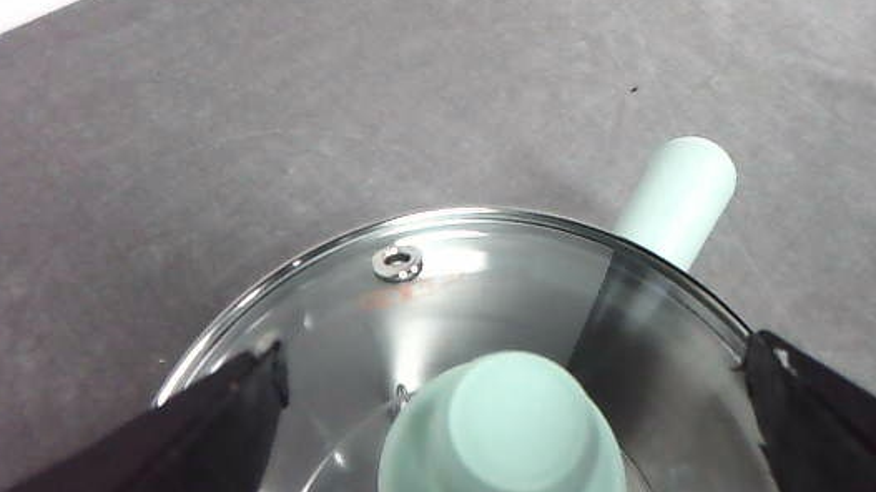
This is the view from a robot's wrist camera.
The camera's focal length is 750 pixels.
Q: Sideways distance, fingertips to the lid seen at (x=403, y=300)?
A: Left by 31 millimeters
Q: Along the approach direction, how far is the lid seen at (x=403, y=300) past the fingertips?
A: 69 millimeters
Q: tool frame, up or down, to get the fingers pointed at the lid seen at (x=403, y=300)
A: Down
